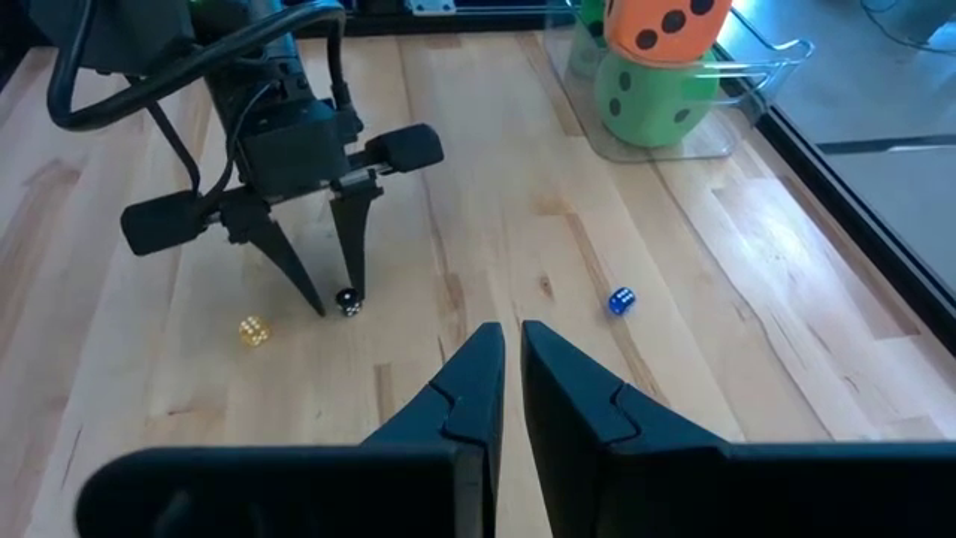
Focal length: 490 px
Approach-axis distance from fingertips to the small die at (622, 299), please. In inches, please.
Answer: About 8.5in.
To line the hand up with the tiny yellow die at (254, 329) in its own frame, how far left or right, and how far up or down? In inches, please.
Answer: Left: 6.0in, down: 3.7in.
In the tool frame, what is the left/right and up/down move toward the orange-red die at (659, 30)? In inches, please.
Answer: Right: 5.2in, up: 3.8in.
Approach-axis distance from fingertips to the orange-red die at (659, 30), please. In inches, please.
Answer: About 12.5in.
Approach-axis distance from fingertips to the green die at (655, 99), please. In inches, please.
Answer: About 13.8in.
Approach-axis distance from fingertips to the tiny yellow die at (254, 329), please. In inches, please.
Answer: About 7.3in.
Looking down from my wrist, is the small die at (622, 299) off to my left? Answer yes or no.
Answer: No.
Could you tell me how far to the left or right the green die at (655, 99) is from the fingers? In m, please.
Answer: Right: 0.146m.
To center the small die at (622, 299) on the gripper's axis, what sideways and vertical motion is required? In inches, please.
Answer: Right: 3.6in, down: 3.3in.
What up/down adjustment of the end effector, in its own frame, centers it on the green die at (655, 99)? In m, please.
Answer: Up: 0.045m.
